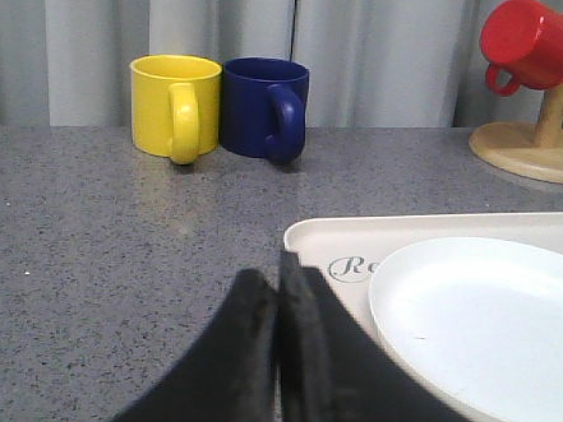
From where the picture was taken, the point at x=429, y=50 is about 0.690 m away.
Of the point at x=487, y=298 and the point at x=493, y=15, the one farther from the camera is the point at x=493, y=15.
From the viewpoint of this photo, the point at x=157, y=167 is 0.588 m away.
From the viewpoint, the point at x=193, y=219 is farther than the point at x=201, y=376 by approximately 0.422 m.
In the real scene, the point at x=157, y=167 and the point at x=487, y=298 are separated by 0.316 m, point to point.
